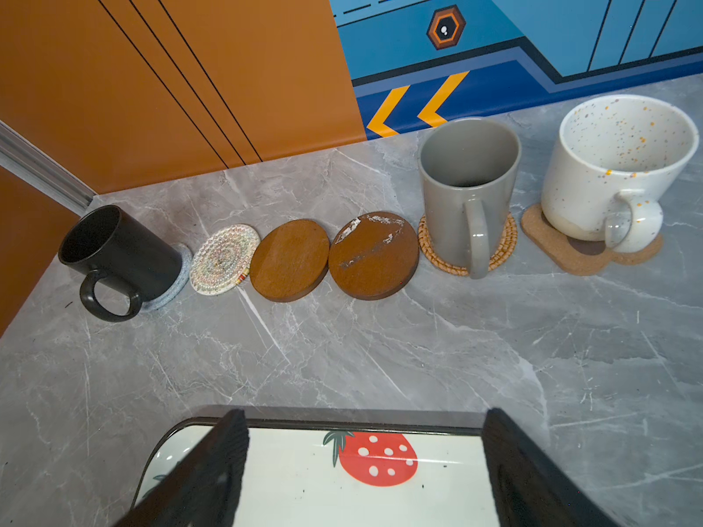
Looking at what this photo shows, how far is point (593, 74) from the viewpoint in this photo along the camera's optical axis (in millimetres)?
384

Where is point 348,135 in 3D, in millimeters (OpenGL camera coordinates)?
(-5, 203, -495)

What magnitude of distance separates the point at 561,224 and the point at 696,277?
0.116m

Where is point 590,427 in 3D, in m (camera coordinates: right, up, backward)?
(0.185, -0.118, -0.221)

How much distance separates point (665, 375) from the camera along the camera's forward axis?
0.724 feet

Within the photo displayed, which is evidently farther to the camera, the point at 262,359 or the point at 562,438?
the point at 262,359

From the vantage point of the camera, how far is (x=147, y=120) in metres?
0.506

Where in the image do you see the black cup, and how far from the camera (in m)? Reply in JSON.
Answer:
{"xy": [117, 255], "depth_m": 0.360}

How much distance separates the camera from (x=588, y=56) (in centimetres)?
36.8

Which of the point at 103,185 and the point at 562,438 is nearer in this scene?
the point at 562,438

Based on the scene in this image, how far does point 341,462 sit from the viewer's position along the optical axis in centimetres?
25.9

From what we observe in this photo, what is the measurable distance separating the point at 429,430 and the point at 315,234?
244mm

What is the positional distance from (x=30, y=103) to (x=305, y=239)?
51.3 cm

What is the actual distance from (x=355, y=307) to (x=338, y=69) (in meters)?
0.313

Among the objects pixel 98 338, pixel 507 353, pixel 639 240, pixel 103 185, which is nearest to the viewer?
pixel 639 240

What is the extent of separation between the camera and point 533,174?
13.61 inches

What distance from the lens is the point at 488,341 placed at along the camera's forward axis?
0.272 meters

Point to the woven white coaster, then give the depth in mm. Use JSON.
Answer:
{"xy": [223, 260], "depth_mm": 418}

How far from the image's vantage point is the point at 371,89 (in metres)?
0.432
